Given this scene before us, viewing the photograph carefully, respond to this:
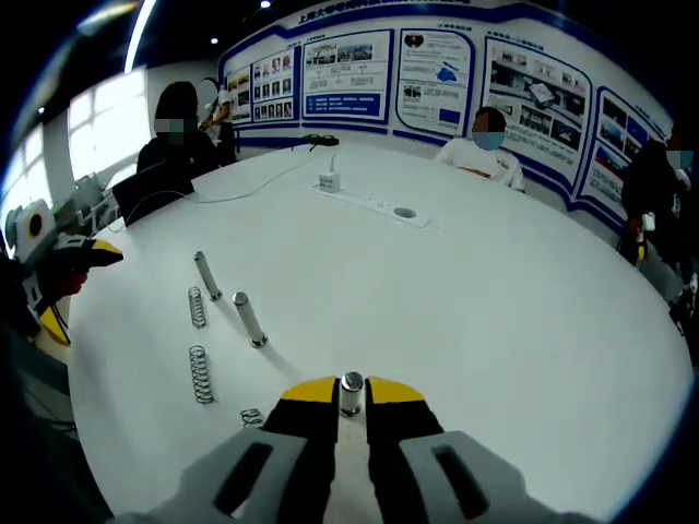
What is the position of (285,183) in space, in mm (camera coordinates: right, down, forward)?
(-161, -205, 501)

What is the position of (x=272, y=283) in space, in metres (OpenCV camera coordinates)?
(-0.091, 0.015, 0.248)

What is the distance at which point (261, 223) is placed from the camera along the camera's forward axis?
1.158 ft

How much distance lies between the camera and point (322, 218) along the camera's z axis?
1.205 feet

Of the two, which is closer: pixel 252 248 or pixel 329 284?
pixel 329 284

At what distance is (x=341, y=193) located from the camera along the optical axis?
1.498 feet

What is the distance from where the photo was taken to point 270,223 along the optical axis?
1.162ft

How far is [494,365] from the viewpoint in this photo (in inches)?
6.88

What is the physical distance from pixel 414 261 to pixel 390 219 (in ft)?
0.371

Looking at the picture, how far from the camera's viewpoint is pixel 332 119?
2218 millimetres

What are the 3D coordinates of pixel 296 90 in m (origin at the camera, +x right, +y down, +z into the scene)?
(-0.724, -2.293, 2.194)

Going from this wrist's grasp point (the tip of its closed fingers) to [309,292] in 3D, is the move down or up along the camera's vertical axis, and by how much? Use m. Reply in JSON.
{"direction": "up", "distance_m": 0.039}

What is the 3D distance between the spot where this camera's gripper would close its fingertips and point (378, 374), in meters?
0.055

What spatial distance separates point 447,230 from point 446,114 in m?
1.858

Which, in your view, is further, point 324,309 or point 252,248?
point 252,248

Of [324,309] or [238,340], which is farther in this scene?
[324,309]

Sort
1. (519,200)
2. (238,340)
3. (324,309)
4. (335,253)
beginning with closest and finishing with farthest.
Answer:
(238,340) → (324,309) → (335,253) → (519,200)

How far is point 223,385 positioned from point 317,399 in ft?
0.396

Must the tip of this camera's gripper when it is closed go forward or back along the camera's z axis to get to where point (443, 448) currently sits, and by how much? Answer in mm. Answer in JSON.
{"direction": "back", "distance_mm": 76}

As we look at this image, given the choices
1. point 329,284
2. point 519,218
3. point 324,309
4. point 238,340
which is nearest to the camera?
point 238,340

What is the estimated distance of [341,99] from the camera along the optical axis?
199.8 cm

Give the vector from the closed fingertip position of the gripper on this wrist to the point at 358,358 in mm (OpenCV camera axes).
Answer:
(0, 13, 58)

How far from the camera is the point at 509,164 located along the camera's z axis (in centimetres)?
100.7

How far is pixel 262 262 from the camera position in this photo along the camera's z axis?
10.85 inches

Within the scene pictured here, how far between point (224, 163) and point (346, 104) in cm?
140.8

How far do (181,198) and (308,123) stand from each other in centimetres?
255.2

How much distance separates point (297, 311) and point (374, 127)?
235.5cm
